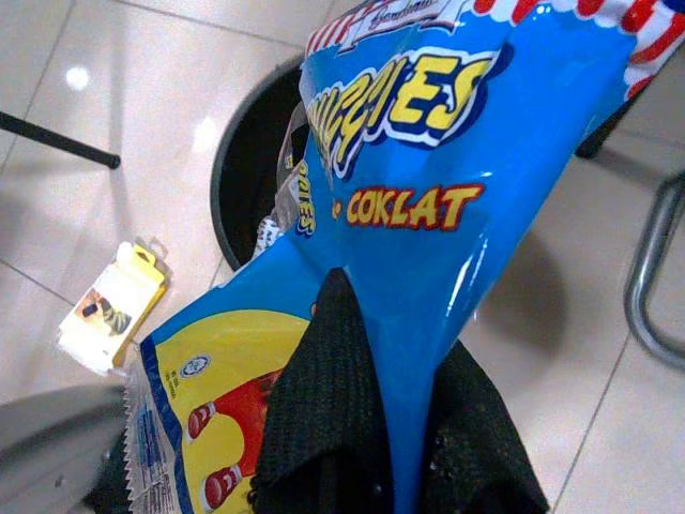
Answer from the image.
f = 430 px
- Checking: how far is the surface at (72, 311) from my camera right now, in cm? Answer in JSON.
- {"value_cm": 73.2}
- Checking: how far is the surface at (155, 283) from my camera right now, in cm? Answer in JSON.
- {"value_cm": 71.6}
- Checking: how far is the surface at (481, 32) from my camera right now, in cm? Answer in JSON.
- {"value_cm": 7.1}
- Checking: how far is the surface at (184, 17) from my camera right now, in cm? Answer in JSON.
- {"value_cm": 79.7}
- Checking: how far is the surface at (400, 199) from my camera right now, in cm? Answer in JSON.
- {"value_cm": 7.1}
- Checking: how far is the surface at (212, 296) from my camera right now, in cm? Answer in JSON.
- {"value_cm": 12.9}
